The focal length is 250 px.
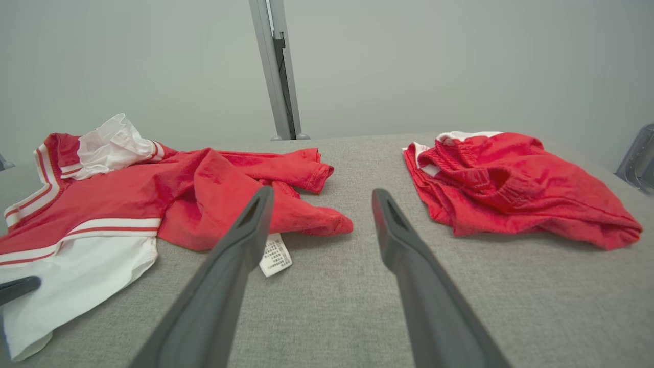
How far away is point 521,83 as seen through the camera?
0.612 metres

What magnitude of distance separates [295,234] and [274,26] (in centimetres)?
56.0

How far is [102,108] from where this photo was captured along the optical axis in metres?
0.695

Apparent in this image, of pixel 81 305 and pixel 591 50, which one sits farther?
pixel 591 50

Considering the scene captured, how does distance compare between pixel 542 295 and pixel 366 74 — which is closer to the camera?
pixel 542 295

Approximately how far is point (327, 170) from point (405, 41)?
0.490 metres

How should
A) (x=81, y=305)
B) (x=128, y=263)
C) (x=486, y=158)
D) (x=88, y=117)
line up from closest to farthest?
(x=81, y=305)
(x=128, y=263)
(x=486, y=158)
(x=88, y=117)

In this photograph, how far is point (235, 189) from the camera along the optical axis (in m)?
0.223

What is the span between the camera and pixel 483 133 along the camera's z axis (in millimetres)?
306

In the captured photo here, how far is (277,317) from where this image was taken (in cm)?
16.4

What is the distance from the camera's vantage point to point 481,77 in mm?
614

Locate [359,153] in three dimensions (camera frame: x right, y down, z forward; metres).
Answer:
(0.046, -0.038, 0.352)

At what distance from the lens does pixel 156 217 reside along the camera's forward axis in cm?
23.2

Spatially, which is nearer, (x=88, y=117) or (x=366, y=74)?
(x=366, y=74)

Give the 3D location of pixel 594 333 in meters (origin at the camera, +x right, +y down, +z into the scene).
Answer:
(0.162, 0.093, 0.140)

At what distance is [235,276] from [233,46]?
0.671 m

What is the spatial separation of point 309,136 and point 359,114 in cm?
15.5

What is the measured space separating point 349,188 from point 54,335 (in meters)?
0.263

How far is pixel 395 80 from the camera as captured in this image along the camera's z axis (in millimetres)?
633

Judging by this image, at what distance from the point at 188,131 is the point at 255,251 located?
764 mm

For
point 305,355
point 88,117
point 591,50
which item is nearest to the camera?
point 305,355

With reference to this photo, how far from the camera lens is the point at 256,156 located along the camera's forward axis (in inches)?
12.14

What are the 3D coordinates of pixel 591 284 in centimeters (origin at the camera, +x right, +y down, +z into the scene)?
(18.5, 7.4, 16.4)
